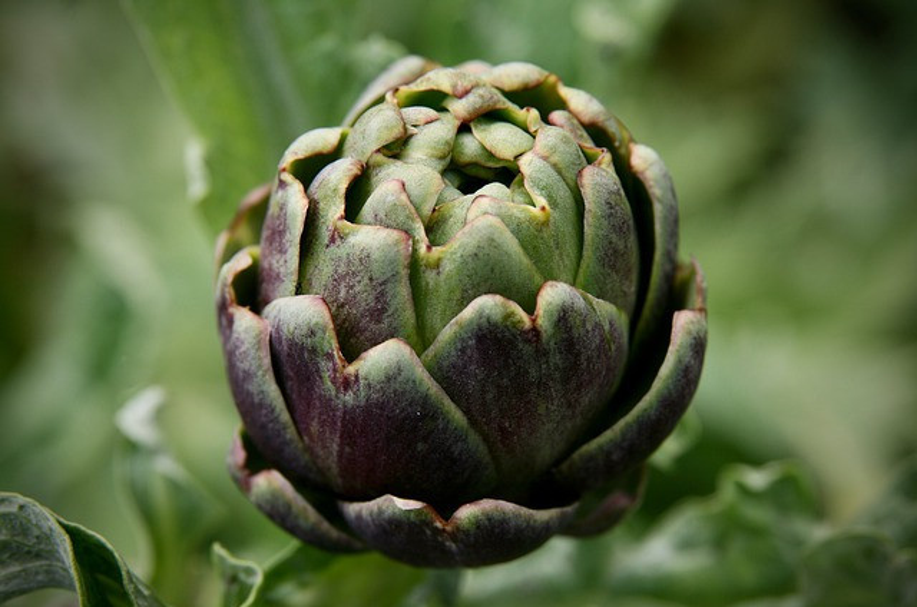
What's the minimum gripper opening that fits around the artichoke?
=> 3.7 in
